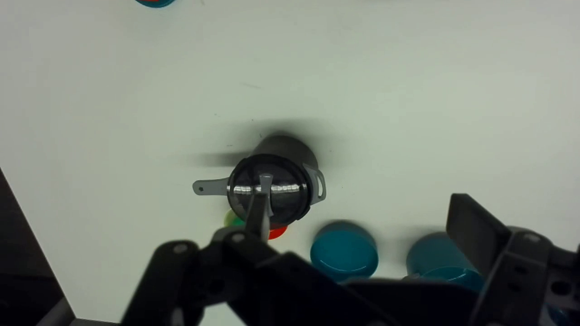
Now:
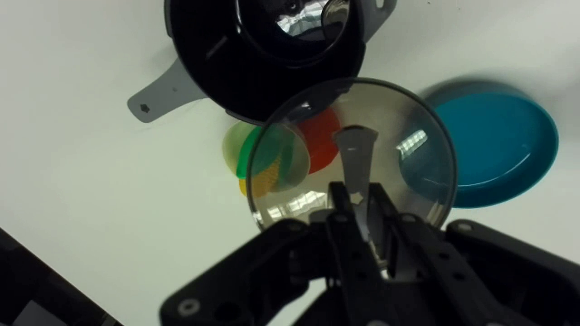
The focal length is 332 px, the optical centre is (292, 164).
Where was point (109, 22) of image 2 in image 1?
[190, 131]
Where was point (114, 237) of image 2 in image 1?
[111, 236]
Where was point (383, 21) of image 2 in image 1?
[318, 201]
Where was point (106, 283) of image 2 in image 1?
[79, 266]
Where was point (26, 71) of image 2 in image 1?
[122, 130]
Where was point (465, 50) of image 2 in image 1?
[352, 209]
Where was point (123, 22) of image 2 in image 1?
[197, 135]
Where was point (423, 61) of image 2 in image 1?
[334, 207]
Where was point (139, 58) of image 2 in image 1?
[196, 152]
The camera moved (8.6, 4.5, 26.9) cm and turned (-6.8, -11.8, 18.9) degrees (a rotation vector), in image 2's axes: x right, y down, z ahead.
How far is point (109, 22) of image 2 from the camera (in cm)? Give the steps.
Match in image 1: (190, 131)
Lens distortion: small
Corrected for the turn = (190, 131) rotated by (6.8, 11.8, -18.9) degrees = (248, 117)
Parallax in x = 248 - 109 = 139 px
Pixels from centre = 248 - 292 = -44 px
Depth = (focal length * move right - pixels from centre * move ahead) / parallax = (332 * 8.6 - (-44) * 26.9) / 139 = (2855.2 - (-1183.6)) / 139 = 4038.8 / 139 = 29.1 cm
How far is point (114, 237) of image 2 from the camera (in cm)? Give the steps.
Match in image 1: (111, 236)
Lens distortion: small
Corrected for the turn = (111, 236) rotated by (6.8, 11.8, -18.9) degrees = (217, 231)
Parallax in x = 217 - 114 = 103 px
Pixels from centre = 217 - 292 = -75 px
Depth = (focal length * move right - pixels from centre * move ahead) / parallax = (332 * 8.6 - (-75) * 26.9) / 103 = (2855.2 - (-2017.5)) / 103 = 4872.7 / 103 = 47.3 cm
